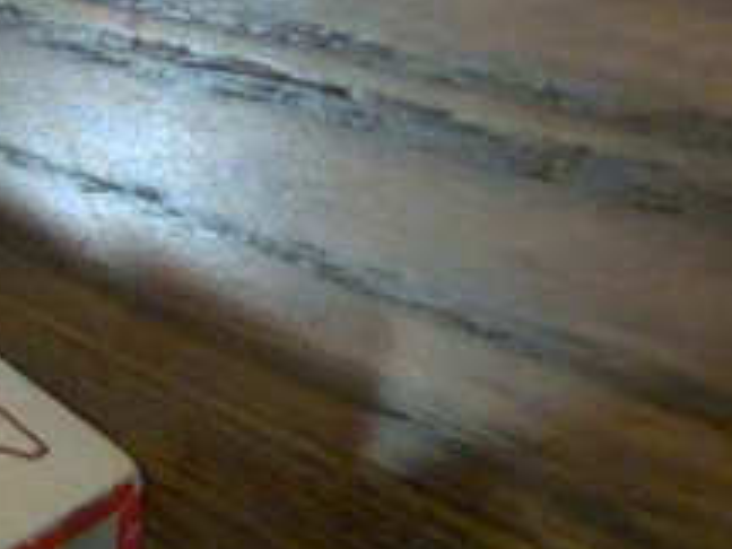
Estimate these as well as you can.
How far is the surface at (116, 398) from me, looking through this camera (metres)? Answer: 0.091
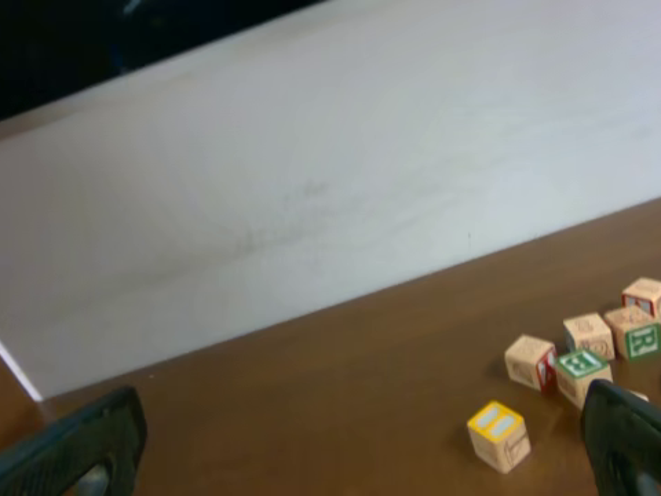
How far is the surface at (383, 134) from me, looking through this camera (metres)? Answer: 0.591
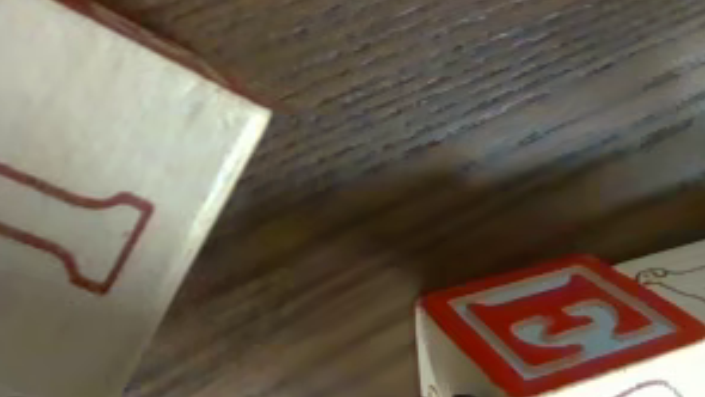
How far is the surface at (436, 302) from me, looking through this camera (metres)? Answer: 0.110
